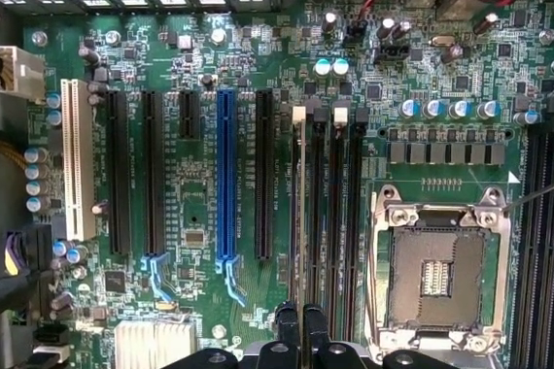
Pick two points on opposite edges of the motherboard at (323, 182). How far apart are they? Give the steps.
True size ≈ 27.0 cm
Opposite edges: (29, 193), (523, 176)
Apparent size = sqrt((523 - 29)^2 + (193 - 176)^2) = 494 px
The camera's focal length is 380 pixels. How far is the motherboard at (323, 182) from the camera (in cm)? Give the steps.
Depth = focal length * true size / apparent size = 380 * 27.0 / 494 = 20.8 cm
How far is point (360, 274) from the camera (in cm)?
21.2
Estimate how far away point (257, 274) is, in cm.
21.7
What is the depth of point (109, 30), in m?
0.21
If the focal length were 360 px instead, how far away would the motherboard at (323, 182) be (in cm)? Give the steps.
Depth = focal length * true size / apparent size = 360 * 27.0 / 494 = 19.7 cm
